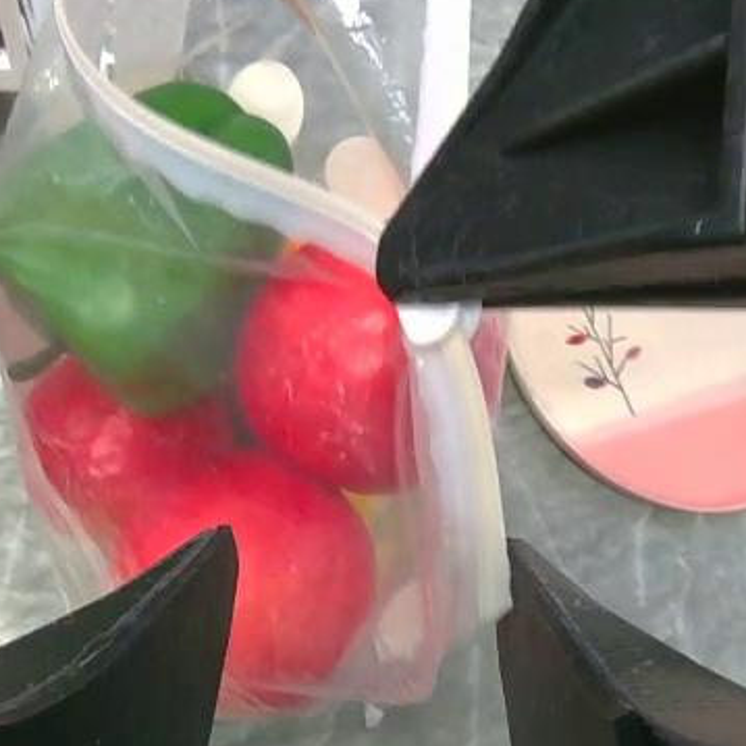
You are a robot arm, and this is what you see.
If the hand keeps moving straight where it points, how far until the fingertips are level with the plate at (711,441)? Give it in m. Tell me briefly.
The plate at (711,441): 0.213 meters.
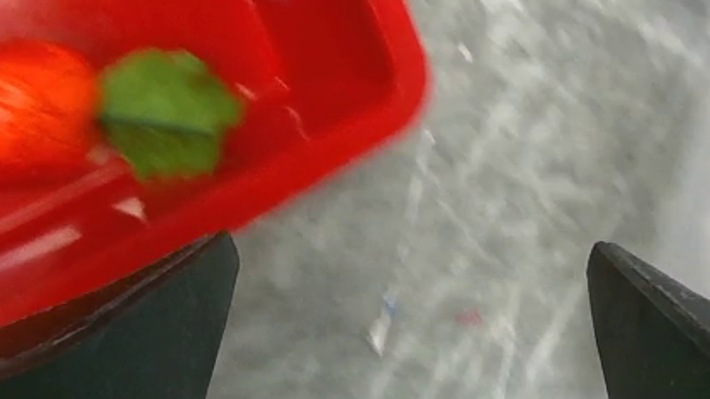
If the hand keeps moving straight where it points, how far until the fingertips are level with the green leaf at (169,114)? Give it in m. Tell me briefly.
The green leaf at (169,114): 0.064 meters.
